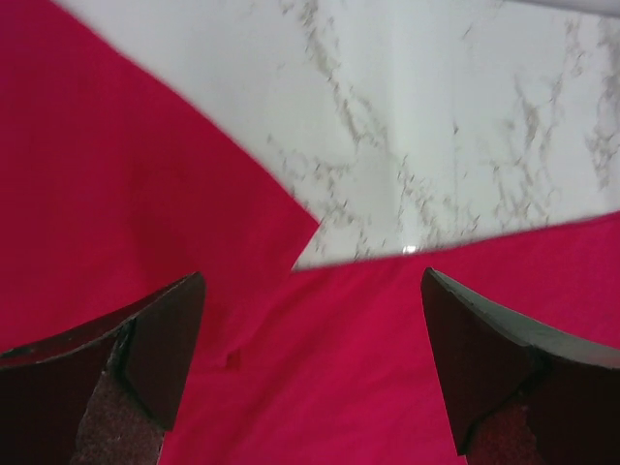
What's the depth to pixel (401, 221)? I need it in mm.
246 mm
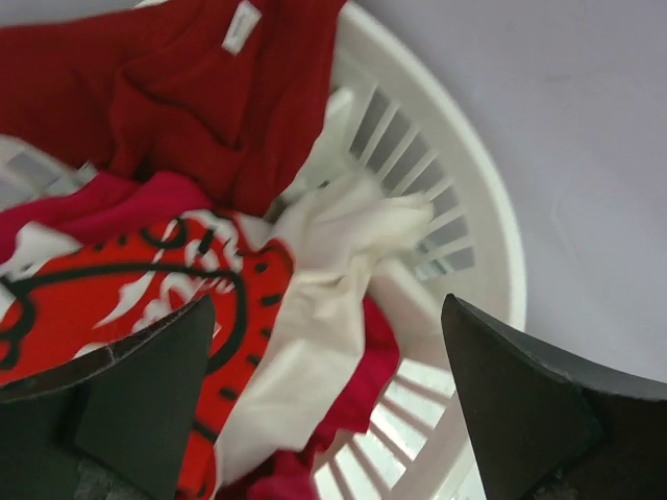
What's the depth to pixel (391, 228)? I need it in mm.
303 mm
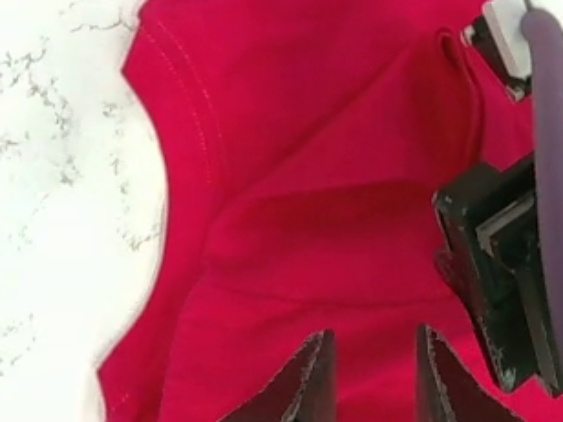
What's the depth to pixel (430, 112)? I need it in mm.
330 mm
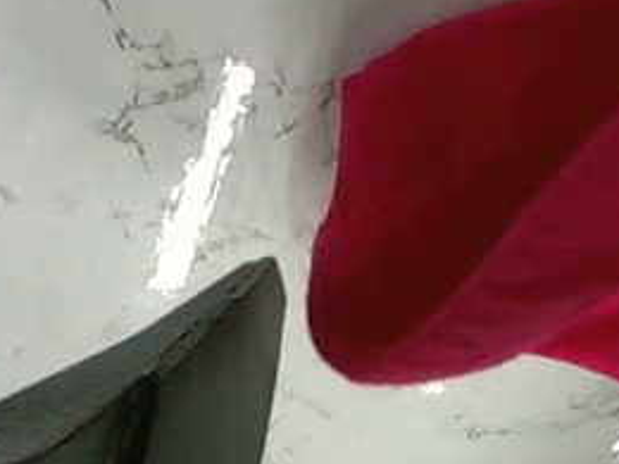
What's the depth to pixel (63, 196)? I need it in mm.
172 mm
